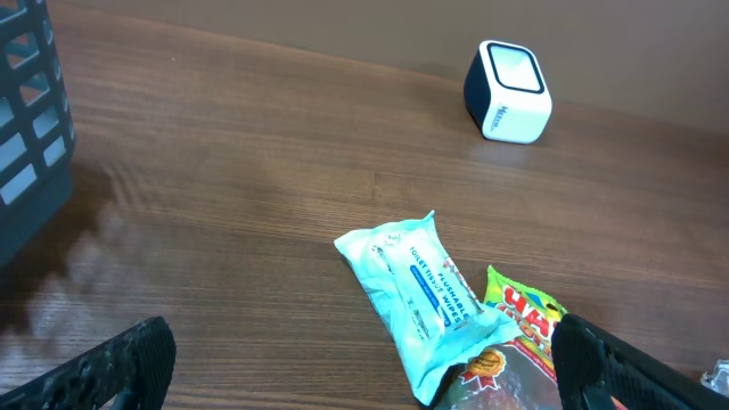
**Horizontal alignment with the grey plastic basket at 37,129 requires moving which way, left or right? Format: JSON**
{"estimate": "left"}

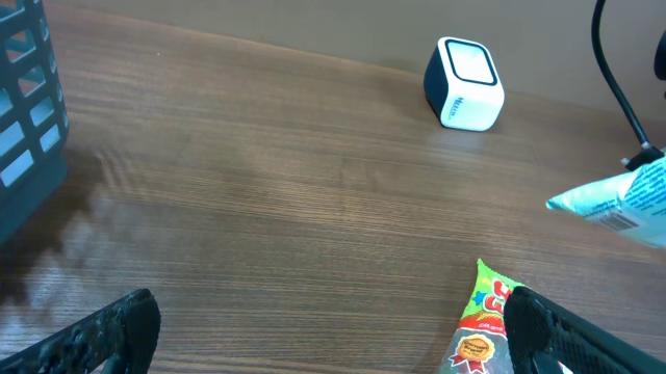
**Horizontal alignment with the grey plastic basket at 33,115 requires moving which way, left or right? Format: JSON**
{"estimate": "left"}

